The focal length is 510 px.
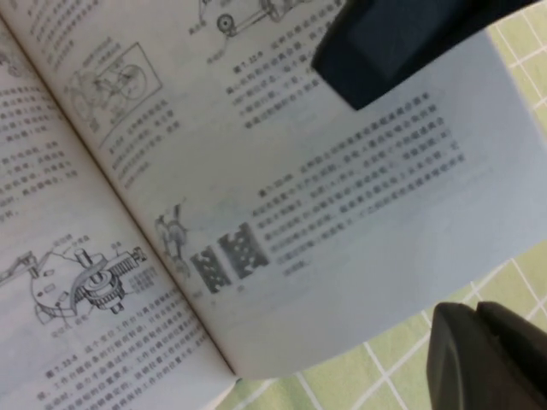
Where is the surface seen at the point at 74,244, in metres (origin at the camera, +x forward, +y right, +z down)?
(0.234, -0.089, 0.015)

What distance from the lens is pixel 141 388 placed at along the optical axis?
0.222 metres

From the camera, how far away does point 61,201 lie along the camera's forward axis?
9.44 inches

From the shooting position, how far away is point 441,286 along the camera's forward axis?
0.208m

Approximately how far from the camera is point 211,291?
23.8 centimetres

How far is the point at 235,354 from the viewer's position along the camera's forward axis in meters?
0.246

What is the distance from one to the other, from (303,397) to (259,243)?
0.330 feet

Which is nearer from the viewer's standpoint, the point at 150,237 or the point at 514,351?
the point at 514,351

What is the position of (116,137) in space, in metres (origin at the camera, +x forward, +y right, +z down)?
(0.239, -0.071, -0.034)

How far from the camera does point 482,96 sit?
19.4 cm

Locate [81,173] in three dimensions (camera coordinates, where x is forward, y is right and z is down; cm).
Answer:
(25.2, -9.2, -1.8)

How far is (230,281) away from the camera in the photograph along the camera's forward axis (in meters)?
0.232

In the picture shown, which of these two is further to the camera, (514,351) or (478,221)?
(478,221)

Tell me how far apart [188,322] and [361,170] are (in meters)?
0.110

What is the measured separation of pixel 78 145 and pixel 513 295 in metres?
0.309

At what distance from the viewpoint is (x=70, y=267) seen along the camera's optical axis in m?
0.230

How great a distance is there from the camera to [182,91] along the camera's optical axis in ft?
0.721

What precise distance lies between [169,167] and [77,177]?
0.053 meters

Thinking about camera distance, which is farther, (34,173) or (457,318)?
(34,173)

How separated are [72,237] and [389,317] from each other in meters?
0.144

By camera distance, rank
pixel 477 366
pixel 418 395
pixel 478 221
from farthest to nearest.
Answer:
pixel 418 395 > pixel 478 221 > pixel 477 366

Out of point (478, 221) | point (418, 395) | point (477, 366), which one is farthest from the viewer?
point (418, 395)

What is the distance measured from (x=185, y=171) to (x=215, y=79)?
0.138ft
